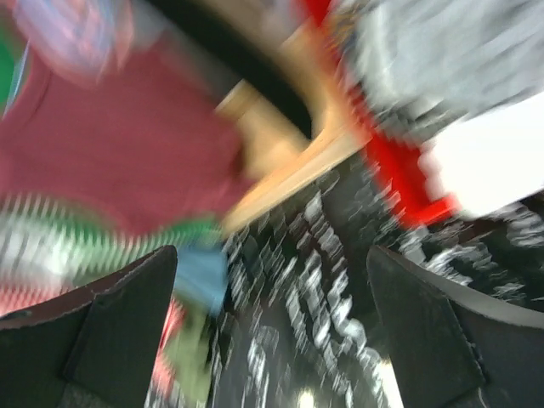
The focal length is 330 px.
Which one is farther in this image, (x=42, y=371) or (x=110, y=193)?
(x=110, y=193)

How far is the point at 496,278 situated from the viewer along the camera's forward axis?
33.7cm

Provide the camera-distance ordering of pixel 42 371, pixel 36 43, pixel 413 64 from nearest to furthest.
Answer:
pixel 42 371, pixel 413 64, pixel 36 43

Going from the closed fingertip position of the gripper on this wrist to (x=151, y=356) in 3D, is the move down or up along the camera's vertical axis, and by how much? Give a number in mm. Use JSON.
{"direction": "down", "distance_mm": 33}

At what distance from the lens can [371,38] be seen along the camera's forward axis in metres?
0.361

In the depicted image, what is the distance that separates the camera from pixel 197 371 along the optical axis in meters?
0.560

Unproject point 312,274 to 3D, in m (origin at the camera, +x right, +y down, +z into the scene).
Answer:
(0.053, 0.096, 0.481)

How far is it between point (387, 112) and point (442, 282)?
31.4cm

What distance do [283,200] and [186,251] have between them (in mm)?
185

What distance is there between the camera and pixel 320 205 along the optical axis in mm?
499

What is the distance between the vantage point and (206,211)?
0.506m

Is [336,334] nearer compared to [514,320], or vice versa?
[514,320]

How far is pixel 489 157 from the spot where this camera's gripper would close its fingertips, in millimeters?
221

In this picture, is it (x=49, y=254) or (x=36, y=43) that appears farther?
(x=49, y=254)

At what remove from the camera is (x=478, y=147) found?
274 mm

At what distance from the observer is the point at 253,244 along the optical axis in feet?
1.866

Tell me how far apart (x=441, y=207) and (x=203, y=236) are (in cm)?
39.2

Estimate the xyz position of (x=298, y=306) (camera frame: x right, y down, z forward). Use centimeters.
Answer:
(3.4, 14.4, 48.3)

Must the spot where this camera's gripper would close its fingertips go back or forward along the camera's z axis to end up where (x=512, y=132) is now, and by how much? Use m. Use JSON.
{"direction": "forward", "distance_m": 0.109}

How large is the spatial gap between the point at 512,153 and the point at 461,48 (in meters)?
0.116

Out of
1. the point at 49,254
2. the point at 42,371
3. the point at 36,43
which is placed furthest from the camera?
the point at 49,254

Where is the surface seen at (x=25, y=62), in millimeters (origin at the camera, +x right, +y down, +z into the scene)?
(-284, -165, 374)

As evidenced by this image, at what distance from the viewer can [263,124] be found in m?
0.615

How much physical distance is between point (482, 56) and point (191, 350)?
1.808 feet

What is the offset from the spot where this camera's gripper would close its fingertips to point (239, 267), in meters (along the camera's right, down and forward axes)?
(-0.061, 0.084, 0.430)

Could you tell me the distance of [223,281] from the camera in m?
0.572

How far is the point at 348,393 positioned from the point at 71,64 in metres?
0.532
